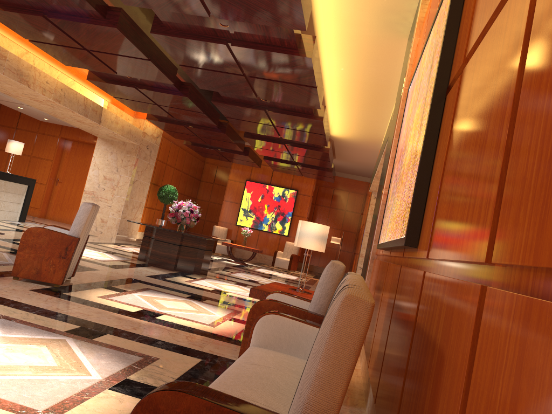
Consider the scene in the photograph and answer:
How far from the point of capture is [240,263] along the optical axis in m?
14.5

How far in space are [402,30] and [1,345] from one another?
590 centimetres

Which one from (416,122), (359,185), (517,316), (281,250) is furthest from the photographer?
(359,185)

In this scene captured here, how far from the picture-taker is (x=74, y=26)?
665cm

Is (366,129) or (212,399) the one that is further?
(366,129)

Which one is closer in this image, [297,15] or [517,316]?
[517,316]

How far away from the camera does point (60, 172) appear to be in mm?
15656

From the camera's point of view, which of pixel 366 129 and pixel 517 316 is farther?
pixel 366 129

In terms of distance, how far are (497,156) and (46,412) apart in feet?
7.49

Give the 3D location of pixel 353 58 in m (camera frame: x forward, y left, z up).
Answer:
(7.88, -1.29, 2.14)

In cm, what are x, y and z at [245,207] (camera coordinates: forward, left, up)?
(1765, 113, -72)

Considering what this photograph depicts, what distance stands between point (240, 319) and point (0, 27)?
677 cm

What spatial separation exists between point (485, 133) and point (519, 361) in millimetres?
710

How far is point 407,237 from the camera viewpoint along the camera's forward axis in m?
2.13

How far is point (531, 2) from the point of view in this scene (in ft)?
3.70

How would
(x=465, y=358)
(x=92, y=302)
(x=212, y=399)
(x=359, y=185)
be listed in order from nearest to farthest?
(x=465, y=358) → (x=212, y=399) → (x=92, y=302) → (x=359, y=185)

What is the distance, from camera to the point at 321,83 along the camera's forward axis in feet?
24.1

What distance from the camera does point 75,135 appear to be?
15.4 m

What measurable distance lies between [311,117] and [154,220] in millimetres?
9439

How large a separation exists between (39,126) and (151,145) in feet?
14.0

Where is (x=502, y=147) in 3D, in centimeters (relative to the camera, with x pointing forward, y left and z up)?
(111, -53, 9)

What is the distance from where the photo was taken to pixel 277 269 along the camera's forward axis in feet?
51.5

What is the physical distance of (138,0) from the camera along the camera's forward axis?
17.6 feet
